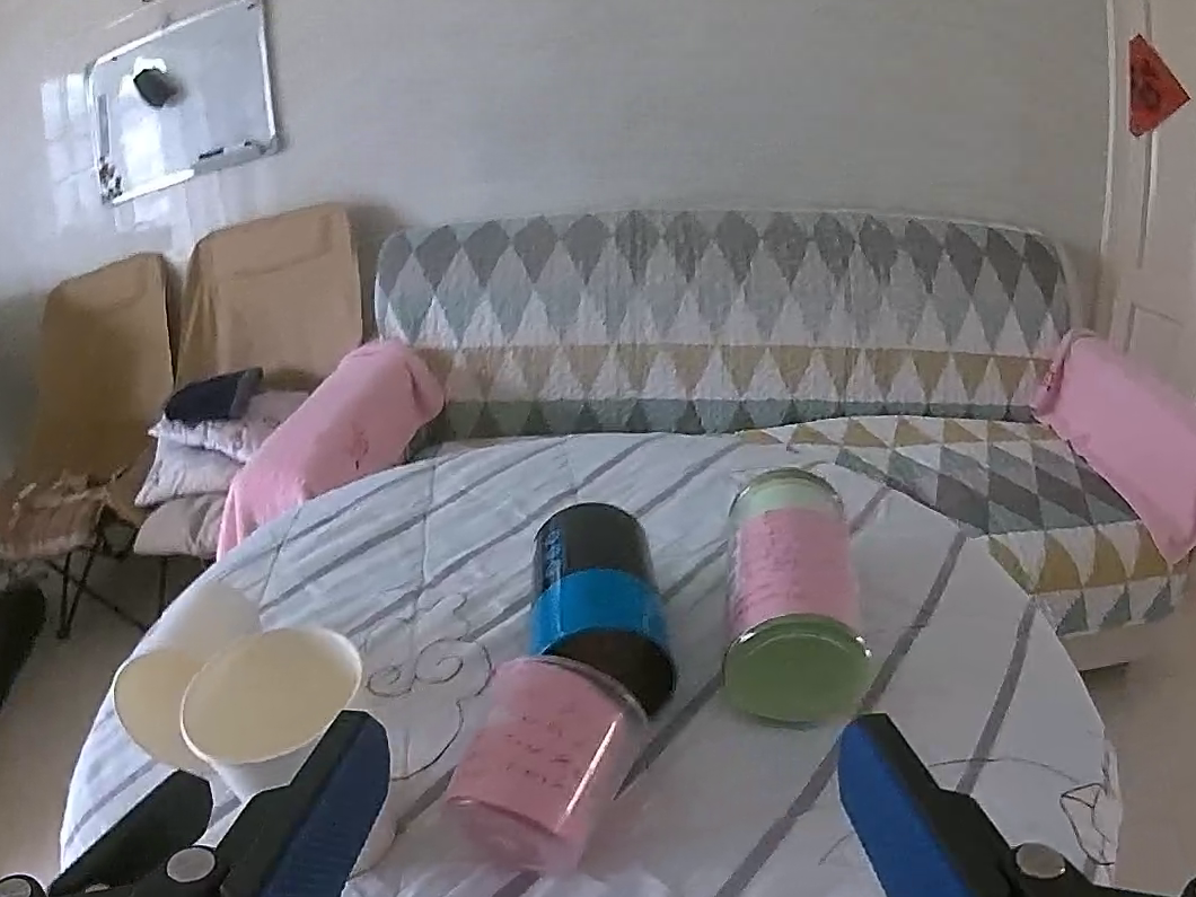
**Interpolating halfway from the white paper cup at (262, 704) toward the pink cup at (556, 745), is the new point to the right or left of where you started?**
right

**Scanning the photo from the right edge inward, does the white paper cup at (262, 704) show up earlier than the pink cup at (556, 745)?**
no

